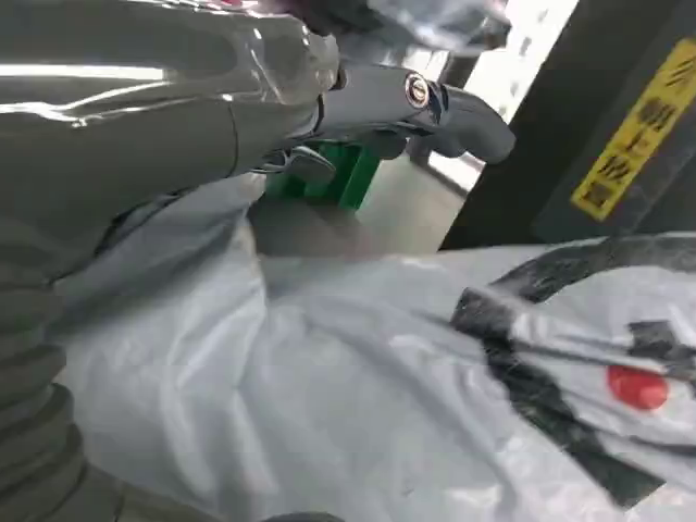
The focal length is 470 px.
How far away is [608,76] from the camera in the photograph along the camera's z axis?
224 millimetres

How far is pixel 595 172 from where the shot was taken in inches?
8.96

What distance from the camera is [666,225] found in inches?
8.13

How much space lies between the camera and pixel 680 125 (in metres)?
0.204

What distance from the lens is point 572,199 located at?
0.235 meters

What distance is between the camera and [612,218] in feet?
0.727

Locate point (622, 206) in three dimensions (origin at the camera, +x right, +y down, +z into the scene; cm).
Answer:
(13.4, -2.7, 21.9)

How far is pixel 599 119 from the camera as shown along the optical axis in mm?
227

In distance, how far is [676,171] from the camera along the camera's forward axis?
0.204 m

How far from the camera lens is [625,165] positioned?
0.716ft
